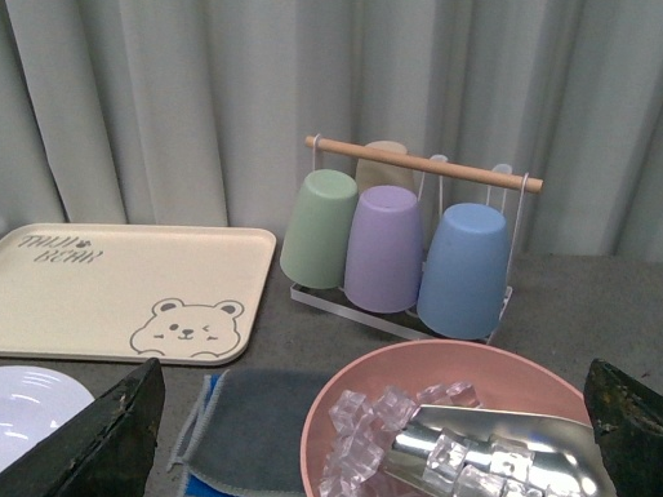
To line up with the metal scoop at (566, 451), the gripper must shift right.
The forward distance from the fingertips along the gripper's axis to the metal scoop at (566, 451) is 13.0 centimeters.
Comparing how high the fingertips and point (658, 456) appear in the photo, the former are higher.
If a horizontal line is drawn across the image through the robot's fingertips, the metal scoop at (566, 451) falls below it.
